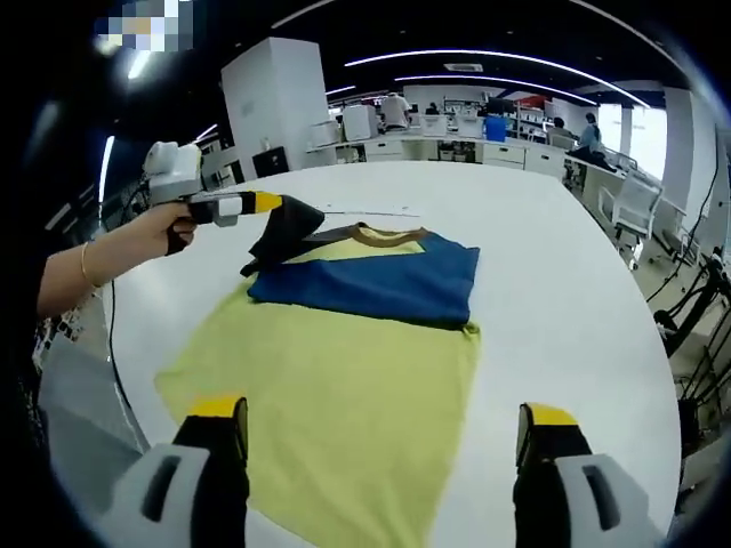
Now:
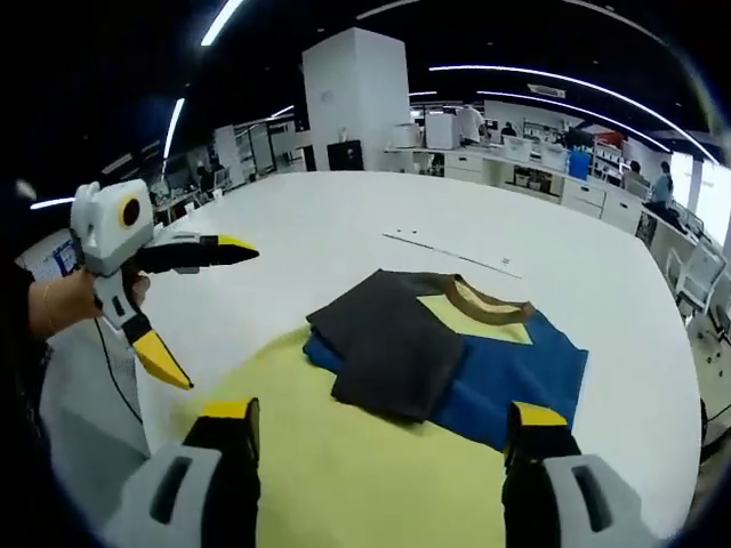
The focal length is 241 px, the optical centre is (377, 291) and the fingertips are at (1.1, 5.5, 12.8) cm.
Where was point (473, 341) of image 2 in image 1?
[374, 259]
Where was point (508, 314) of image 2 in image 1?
[402, 238]
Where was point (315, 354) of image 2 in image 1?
[258, 293]
